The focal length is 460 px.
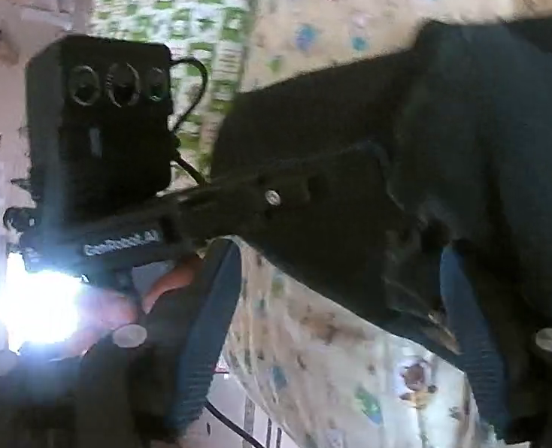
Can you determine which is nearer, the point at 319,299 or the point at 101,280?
the point at 101,280

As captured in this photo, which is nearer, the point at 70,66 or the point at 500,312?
the point at 500,312

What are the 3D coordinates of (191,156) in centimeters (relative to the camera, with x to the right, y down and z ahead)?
(-10.7, -8.2, 57.4)

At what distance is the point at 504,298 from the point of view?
3.58 inches

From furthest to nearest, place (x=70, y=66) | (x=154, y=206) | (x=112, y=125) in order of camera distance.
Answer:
1. (x=112, y=125)
2. (x=70, y=66)
3. (x=154, y=206)

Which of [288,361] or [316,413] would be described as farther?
[288,361]

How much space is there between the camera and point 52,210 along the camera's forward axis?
0.189m

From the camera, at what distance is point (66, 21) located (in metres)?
1.946

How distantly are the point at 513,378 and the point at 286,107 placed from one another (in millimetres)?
288

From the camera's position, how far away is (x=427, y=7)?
24.2 cm

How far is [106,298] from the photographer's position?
0.663 ft

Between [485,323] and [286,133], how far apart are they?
0.870 ft

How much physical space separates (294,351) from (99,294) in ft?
0.671

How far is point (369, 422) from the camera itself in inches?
10.93

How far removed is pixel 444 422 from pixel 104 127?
22.5 centimetres

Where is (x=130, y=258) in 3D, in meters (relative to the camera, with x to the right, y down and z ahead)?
(-0.050, 0.013, 0.155)

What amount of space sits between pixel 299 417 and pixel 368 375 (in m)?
0.123

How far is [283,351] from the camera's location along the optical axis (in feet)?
1.273

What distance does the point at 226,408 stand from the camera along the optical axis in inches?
106.77

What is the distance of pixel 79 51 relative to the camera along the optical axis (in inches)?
7.38

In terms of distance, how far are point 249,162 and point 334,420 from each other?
21.5cm

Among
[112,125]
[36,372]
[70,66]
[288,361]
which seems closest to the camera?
[36,372]

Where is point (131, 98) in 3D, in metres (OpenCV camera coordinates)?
(-0.074, -0.060, 0.220)
